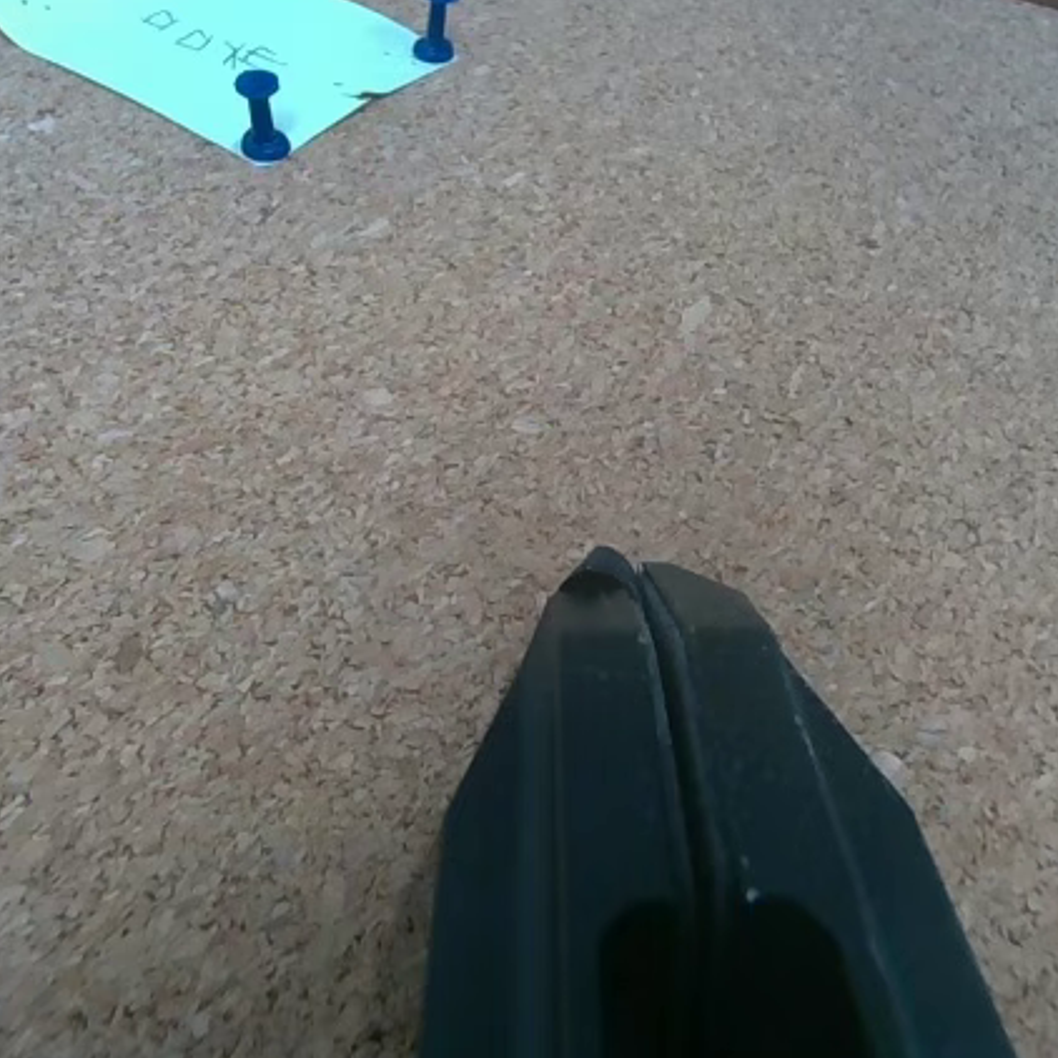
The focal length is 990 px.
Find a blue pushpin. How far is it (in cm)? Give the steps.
Position in the image: (267, 141)
Edges: (259, 72), (267, 162)
Span in pixels = √((267 − 259)² + (162 − 72)²) = 90 px
Physical span ≈ 1.4 cm
Depth = focal length × physical span ÷ span in pixels = 990 × 1.4 ÷ 90 = 15.4 cm
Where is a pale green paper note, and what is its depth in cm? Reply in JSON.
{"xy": [139, 8], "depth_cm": 18.6}
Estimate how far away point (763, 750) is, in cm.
6.9
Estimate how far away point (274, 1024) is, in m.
0.080
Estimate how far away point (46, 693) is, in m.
0.097
